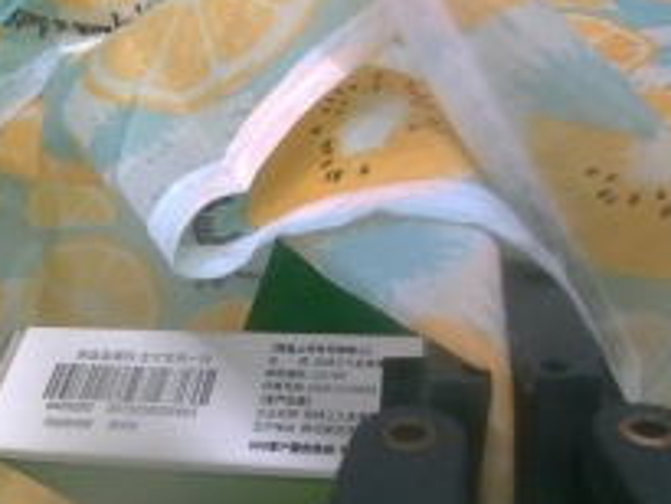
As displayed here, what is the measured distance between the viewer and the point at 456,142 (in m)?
0.109

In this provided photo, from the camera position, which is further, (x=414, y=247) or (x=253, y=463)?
(x=253, y=463)

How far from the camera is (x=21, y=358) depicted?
0.515ft

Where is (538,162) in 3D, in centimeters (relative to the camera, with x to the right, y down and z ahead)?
(3.2, -1.4, 11.1)

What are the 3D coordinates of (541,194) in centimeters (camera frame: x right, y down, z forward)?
(3.3, -0.9, 11.0)

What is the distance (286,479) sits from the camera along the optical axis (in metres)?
0.115

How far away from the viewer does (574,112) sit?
113mm

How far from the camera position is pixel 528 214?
10.8 cm

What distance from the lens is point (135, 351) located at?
152 millimetres

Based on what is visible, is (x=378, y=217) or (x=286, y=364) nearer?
(x=378, y=217)

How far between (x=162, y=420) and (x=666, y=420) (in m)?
0.092

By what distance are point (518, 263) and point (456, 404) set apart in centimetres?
2.7

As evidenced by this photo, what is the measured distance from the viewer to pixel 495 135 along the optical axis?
4.27 inches

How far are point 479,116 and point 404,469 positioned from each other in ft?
0.203

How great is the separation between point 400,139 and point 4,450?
0.100 metres

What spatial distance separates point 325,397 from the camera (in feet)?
0.410

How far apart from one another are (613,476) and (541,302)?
0.103 feet

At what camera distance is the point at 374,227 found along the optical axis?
10.3 centimetres

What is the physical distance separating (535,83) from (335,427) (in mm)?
64

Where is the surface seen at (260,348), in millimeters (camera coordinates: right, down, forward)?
(-14, 18, 134)
